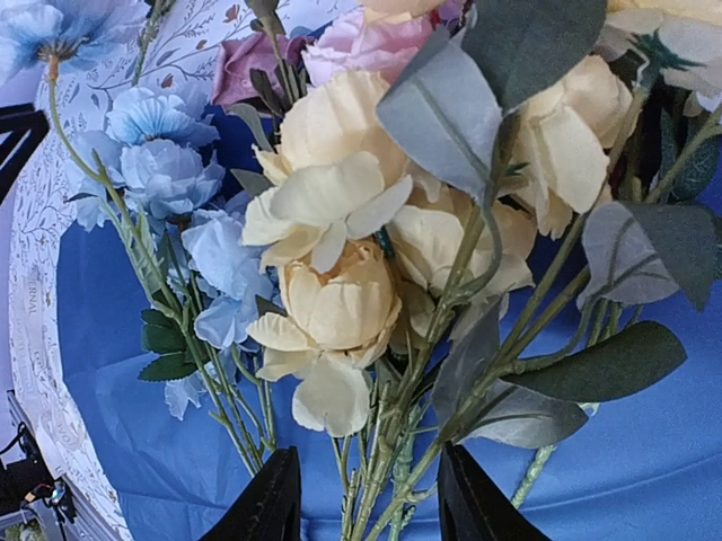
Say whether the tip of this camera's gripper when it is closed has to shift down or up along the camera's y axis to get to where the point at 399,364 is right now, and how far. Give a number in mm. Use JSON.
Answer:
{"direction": "up", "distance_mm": 19}

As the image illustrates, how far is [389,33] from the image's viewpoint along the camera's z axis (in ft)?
0.342

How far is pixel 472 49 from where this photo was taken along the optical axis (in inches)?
2.63

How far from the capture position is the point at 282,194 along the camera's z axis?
0.316 feet

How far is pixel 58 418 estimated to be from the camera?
35.4 cm

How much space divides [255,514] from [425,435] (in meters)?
0.110

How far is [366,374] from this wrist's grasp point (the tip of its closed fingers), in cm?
3.4

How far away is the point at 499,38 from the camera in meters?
0.064

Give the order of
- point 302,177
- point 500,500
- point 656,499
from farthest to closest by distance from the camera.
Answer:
point 656,499
point 302,177
point 500,500

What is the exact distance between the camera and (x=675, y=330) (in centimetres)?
11.7

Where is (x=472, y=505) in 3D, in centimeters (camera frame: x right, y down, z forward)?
(2.2, 4.9, 6.7)

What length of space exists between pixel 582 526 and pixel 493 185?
0.534 ft

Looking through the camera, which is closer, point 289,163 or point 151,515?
point 289,163

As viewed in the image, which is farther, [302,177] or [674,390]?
[674,390]

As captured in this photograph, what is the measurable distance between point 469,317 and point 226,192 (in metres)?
0.143

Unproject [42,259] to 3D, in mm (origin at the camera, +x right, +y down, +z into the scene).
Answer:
(-395, -11, 360)

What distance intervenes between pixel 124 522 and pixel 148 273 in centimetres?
33.8

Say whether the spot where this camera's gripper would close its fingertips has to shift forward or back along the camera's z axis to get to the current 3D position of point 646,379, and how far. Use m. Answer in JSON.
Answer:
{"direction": "back", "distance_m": 0.024}

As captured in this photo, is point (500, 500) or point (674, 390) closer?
point (500, 500)

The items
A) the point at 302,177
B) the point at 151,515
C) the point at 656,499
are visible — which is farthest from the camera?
the point at 151,515

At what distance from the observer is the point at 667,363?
69 millimetres

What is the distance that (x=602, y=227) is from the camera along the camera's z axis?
0.220 feet

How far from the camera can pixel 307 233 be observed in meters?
0.104

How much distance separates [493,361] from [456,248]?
1.30 inches

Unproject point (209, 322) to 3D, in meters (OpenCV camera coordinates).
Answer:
(-0.069, 0.024, 0.161)

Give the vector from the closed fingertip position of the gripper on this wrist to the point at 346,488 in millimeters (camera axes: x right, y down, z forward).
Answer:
(-9, 49, 64)

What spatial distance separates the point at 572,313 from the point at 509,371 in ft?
0.200
